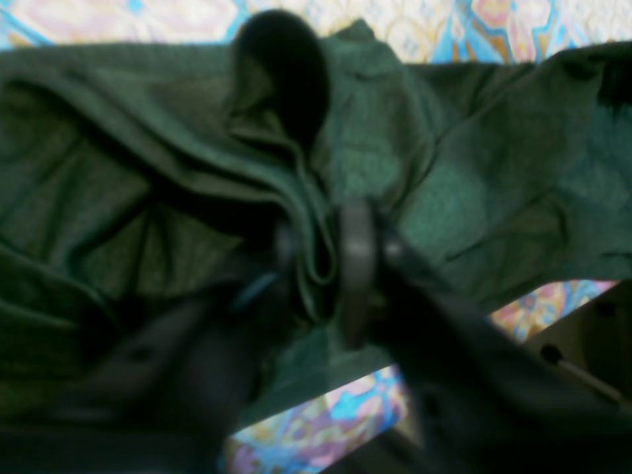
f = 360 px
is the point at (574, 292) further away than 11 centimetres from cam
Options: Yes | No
Yes
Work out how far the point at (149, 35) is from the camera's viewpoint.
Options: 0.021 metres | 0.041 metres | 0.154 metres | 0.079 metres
0.154 metres
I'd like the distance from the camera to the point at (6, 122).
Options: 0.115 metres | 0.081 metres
0.115 metres
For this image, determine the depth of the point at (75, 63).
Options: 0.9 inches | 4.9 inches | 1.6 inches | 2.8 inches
4.9 inches
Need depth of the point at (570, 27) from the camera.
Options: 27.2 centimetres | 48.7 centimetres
27.2 centimetres
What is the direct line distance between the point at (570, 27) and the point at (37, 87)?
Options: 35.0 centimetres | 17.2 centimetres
35.0 centimetres
